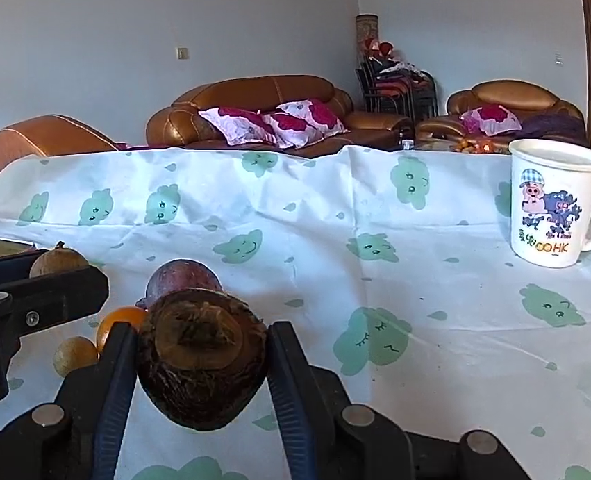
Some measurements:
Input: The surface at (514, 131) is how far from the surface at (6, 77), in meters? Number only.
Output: 3.65
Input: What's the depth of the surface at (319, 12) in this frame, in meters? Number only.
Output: 3.90
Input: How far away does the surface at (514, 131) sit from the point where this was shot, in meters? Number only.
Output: 3.06
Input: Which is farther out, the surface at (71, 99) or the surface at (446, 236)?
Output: surface at (71, 99)
